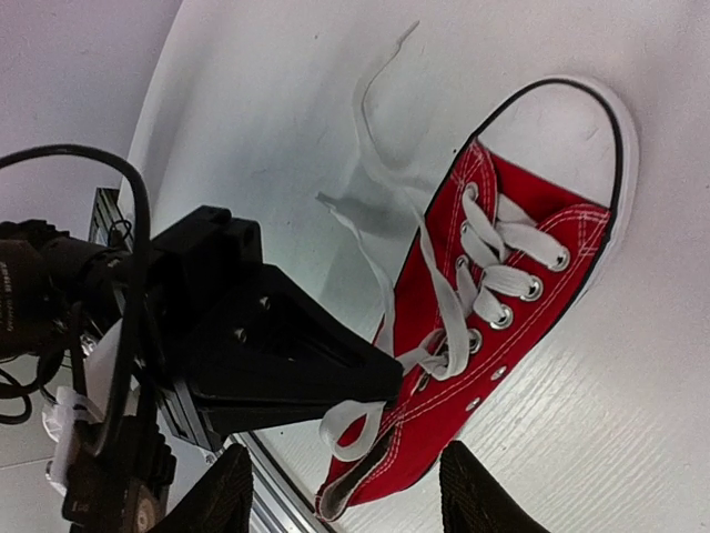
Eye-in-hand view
Checking: how far is the spot at pixel column 297, row 519 from my camera right now, in cm? Write numbers in words.
=> twenty-nine centimetres
Which is at less depth: the spot at pixel column 589, row 436 or the spot at pixel column 81, row 117?
=> the spot at pixel column 589, row 436
Give the 3D distance separating the spot at pixel column 220, row 393 and the spot at pixel column 589, row 436. Use cm. Write numbers in words.
=> eighteen centimetres
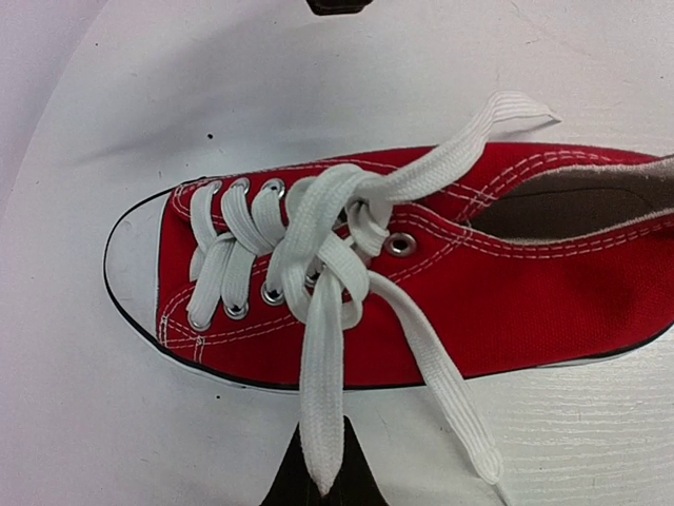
Checking: how far is the spot at pixel column 250, row 464 from my camera right now, in cm? Write numbers in words.
=> fourteen centimetres
Which is at less depth: the spot at pixel column 295, row 350 or the spot at pixel column 129, row 31?
=> the spot at pixel column 295, row 350
Give the 3D distance separating the spot at pixel column 608, row 72 and the spot at pixel column 295, row 350. Use cm. Write numbers in words.
=> twenty centimetres
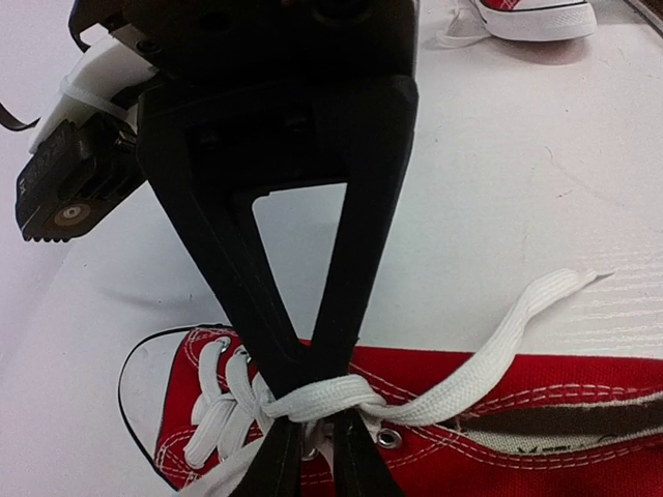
Checking: how far is the spot at pixel column 81, row 305 from my camera right now, in cm? Write numbers in words.
=> thirty-one centimetres
Which is at less depth: the spot at pixel column 225, row 412 or the spot at pixel column 316, row 210?
=> the spot at pixel column 225, row 412
Give the 3D distance separating the spot at pixel column 316, row 210 and the spot at pixel column 225, row 412. Use cm. Write numbers in words.
=> fourteen centimetres
